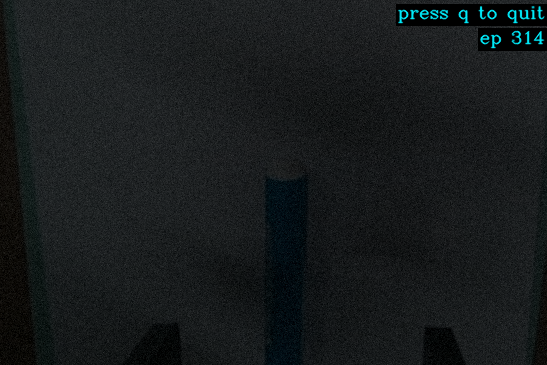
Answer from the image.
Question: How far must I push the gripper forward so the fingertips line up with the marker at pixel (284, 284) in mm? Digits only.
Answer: 75

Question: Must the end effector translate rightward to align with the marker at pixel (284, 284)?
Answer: No

